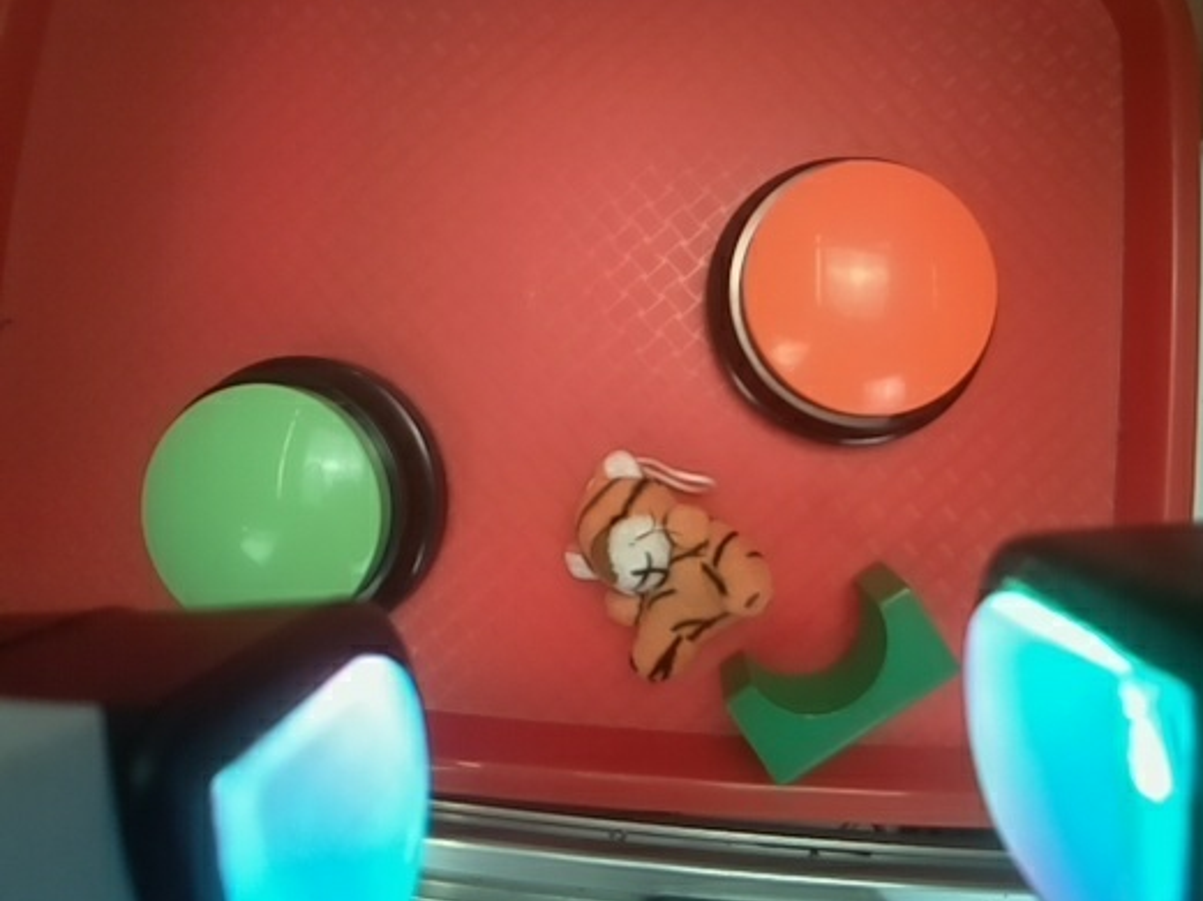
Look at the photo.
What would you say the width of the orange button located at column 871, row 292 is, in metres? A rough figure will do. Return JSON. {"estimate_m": 0.07}
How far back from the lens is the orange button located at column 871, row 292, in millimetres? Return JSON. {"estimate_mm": 202}
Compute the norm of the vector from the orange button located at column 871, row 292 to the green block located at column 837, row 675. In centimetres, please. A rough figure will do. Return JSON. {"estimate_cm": 11}
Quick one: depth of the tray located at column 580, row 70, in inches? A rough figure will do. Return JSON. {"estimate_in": 10}
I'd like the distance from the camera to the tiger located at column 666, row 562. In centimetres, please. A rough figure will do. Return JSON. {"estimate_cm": 21}
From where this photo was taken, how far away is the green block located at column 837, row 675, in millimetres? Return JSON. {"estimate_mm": 226}
